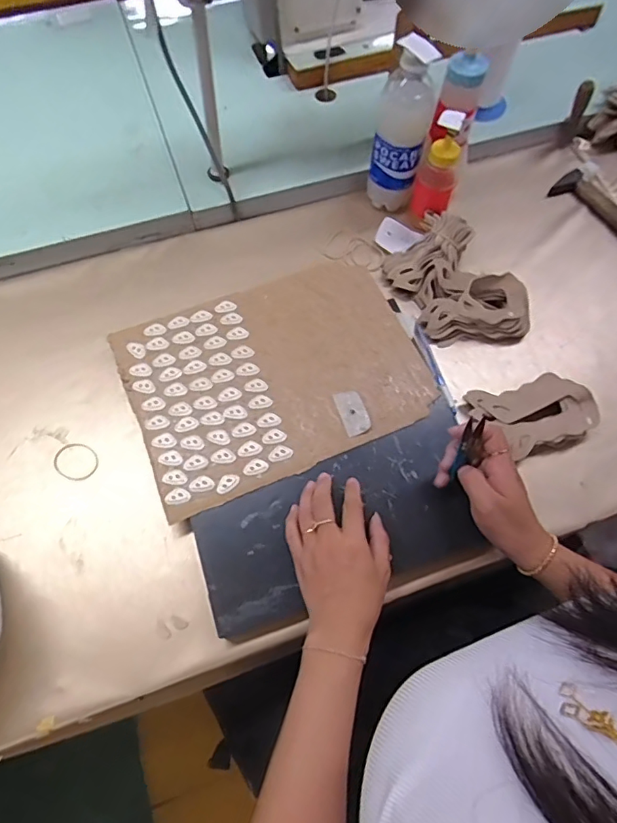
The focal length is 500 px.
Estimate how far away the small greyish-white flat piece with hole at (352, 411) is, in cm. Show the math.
Opposite edges: (344, 392), (361, 435)
Physical span ~ 5.1 cm
Span in the image = sqrt((361 - 344)**2 + (435 - 392)**2) = 46 px
Distance = focal length * physical span / span in the image = 500 * 5.1 / 46 = 55.4 cm
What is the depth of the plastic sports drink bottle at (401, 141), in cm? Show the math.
Opposite edges: (418, 60), (381, 210)
Physical span ~ 19.8 cm
Span in the image = sqrt((418 - 381)**2 + (210 - 60)**2) = 154 px
Distance = focal length * physical span / span in the image = 500 * 19.8 / 154 = 64.3 cm
